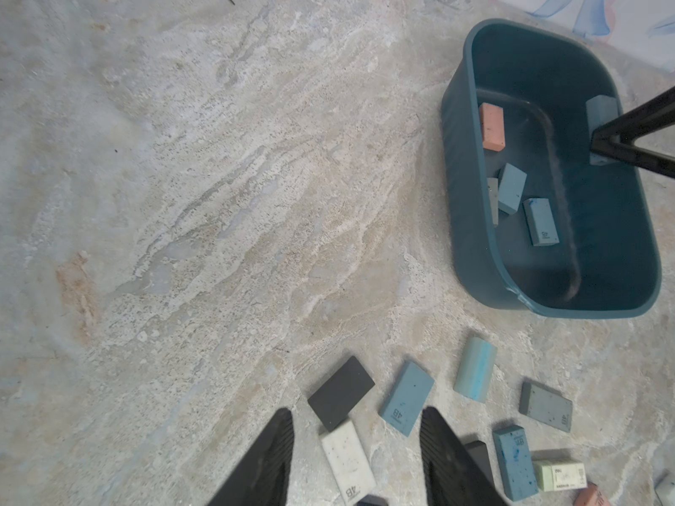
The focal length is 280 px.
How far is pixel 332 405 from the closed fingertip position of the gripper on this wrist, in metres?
0.115

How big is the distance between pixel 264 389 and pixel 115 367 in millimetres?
93

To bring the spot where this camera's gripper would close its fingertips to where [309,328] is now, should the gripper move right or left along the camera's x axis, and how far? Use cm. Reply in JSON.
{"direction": "left", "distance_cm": 2.8}

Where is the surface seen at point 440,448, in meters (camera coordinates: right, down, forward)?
(0.027, 0.048, 0.071)

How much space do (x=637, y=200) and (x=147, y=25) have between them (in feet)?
1.440

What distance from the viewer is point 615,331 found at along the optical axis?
26.5 cm

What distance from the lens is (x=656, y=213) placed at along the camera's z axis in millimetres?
317

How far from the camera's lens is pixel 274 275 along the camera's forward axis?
22.1cm

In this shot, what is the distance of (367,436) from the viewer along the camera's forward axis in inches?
8.08

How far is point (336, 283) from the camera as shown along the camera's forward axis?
0.228 meters

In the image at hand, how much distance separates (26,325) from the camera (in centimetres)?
19.0

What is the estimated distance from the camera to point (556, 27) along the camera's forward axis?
14.84 inches

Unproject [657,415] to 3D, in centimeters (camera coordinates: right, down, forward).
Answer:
(31.2, 14.8, 25.1)

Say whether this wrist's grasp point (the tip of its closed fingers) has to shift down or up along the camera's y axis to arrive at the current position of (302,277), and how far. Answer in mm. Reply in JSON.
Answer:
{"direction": "up", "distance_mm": 33}

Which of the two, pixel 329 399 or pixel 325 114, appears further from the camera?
pixel 325 114

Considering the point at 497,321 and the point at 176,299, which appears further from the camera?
the point at 497,321

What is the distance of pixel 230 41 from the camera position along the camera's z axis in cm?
26.4

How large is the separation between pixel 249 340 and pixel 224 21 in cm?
26.5

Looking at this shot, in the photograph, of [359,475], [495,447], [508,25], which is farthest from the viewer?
[508,25]

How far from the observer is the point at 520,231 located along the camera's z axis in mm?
267

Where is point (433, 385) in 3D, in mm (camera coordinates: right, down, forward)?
(78, 100, 221)

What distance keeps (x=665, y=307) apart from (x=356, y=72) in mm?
407

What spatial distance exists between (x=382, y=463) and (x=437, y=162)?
247 mm

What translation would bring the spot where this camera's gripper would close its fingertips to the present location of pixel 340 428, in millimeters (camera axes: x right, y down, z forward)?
(-5, 62, 102)

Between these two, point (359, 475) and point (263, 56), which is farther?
point (263, 56)

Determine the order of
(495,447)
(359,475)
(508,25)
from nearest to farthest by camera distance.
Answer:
(359,475) < (495,447) < (508,25)

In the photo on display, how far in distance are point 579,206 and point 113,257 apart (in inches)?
15.93
